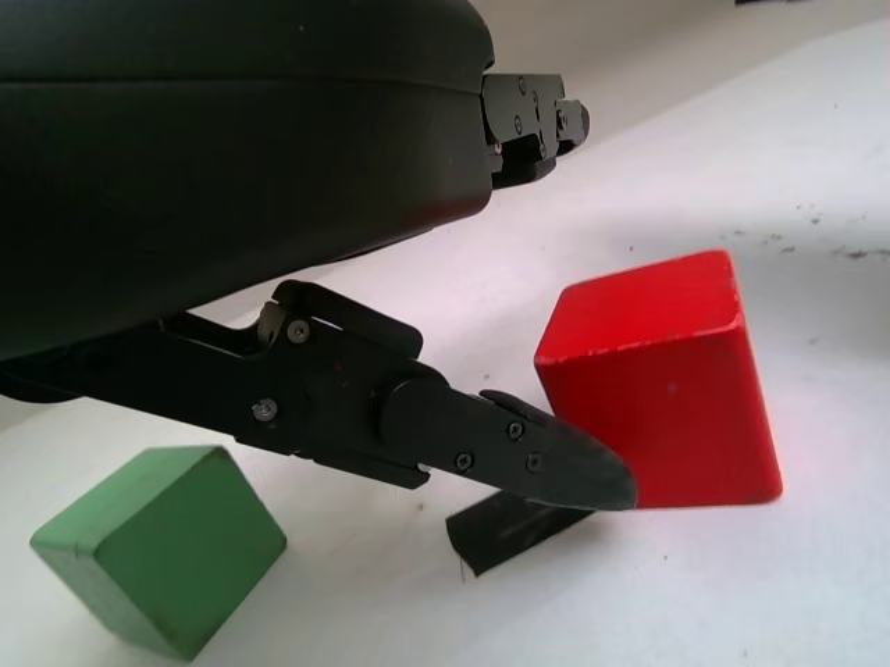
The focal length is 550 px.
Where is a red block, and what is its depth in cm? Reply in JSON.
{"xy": [661, 377], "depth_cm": 11.6}
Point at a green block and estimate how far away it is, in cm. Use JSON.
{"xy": [160, 549], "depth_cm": 14.4}
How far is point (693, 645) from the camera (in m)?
0.102
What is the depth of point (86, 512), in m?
0.151
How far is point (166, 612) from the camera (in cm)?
14.5
